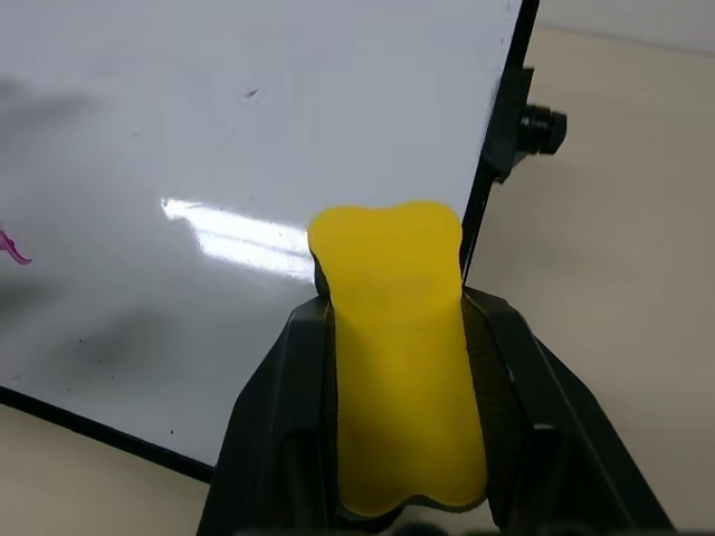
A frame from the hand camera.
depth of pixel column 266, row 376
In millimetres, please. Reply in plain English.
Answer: Relative to the camera, pixel column 266, row 376 sits at a depth of 69 mm.
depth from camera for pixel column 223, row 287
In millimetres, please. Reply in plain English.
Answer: The camera's distance to pixel column 223, row 287 comes out to 110 mm.
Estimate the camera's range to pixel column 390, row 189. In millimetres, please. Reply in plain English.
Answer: Along the camera's viewing axis, pixel column 390, row 189 is 116 mm out.
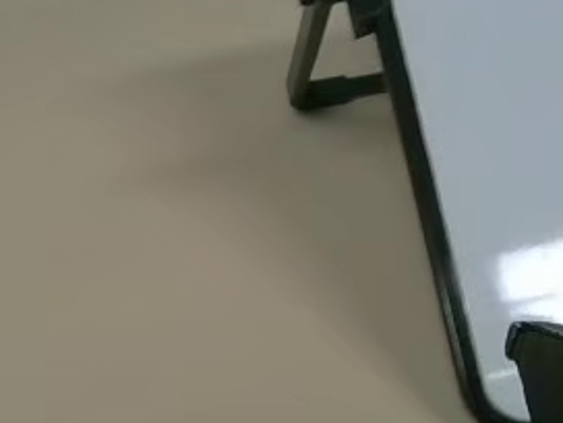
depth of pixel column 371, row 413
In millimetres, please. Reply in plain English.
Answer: Relative to the camera, pixel column 371, row 413 sits at a depth of 211 mm.
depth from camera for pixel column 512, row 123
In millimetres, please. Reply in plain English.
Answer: The camera's distance to pixel column 512, row 123 comes out to 214 mm.
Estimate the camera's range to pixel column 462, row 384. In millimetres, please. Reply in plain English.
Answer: Along the camera's viewing axis, pixel column 462, row 384 is 201 mm out.
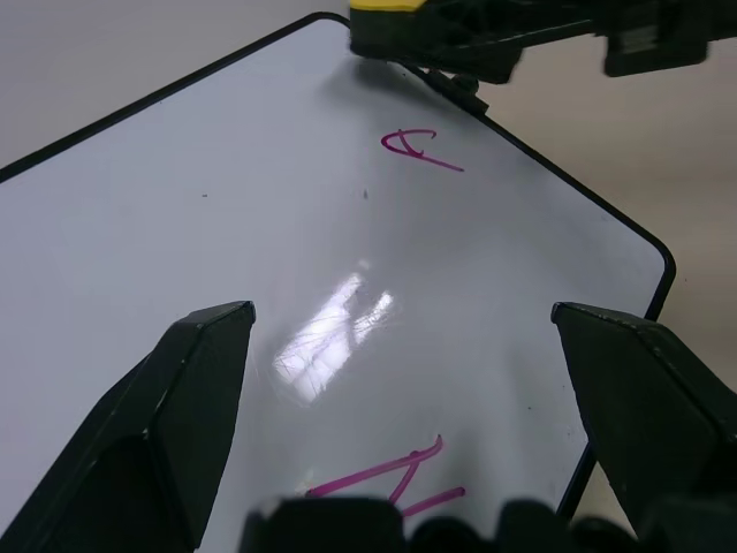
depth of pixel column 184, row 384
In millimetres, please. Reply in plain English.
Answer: Relative to the camera, pixel column 184, row 384 sits at a depth of 68 mm.
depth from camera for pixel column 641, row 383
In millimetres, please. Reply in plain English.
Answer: The camera's distance to pixel column 641, row 383 comes out to 71 mm.
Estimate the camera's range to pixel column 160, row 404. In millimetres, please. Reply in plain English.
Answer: Along the camera's viewing axis, pixel column 160, row 404 is 62 mm out.
